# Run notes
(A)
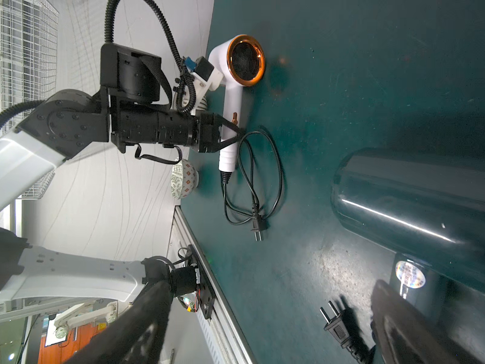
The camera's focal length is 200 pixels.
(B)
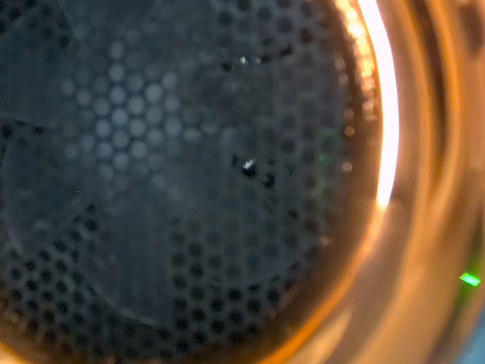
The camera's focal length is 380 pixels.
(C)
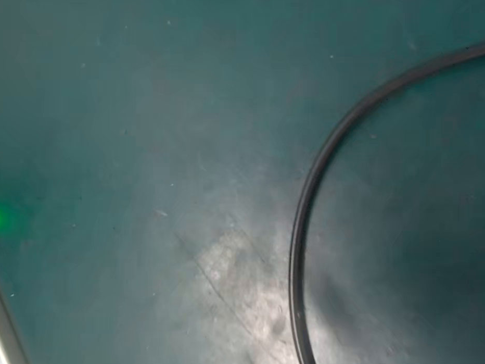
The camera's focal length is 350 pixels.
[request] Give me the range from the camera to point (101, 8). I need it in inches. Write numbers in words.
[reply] Nine inches
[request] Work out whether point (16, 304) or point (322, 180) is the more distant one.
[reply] Point (16, 304)
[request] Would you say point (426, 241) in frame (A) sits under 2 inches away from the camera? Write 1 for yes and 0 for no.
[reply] 0
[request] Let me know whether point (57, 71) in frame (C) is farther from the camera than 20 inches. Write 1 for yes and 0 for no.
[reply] 0
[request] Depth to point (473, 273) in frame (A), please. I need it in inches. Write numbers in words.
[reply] Four inches
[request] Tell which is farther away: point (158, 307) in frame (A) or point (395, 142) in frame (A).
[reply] Point (395, 142) in frame (A)
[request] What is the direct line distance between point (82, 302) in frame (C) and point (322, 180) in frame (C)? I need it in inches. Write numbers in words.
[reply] Six inches
